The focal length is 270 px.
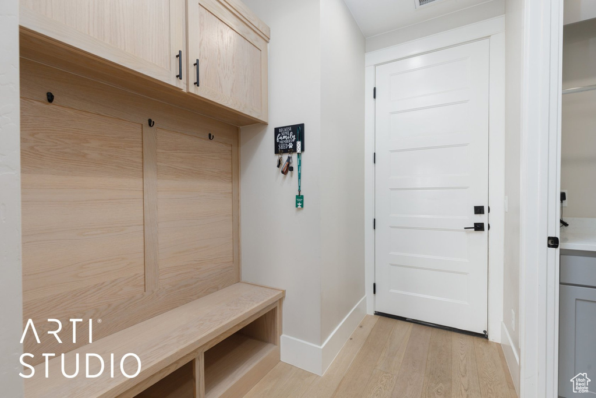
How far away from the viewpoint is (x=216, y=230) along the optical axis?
6.11ft

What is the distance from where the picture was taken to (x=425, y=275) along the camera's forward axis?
2371mm

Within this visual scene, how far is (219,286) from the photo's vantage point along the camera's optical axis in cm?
187

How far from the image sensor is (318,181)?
1.73 m

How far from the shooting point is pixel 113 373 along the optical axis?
1.02 metres

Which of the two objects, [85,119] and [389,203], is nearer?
[85,119]

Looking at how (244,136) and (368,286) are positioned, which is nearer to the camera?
(244,136)

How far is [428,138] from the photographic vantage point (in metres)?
2.32

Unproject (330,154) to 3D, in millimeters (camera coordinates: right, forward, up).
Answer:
(228, 1870, 312)

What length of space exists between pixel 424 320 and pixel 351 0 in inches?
109

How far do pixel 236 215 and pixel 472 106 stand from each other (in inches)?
82.9

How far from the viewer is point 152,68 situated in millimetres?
1189

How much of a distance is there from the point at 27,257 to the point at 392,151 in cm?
251

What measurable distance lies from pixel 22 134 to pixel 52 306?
27.9 inches

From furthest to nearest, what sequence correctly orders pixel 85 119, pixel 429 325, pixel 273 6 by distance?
pixel 429 325
pixel 273 6
pixel 85 119

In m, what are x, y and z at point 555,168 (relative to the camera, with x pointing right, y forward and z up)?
(1.24, 1.27, 0.15)

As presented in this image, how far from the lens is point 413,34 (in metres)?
2.38

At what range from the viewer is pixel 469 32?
7.07 feet

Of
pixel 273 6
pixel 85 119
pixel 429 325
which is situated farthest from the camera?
pixel 429 325

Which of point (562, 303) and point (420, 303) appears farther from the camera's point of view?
point (420, 303)

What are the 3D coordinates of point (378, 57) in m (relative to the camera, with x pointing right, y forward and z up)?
(0.76, 2.53, 1.34)

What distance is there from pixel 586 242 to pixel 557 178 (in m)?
0.36

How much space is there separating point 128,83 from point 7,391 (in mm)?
1211
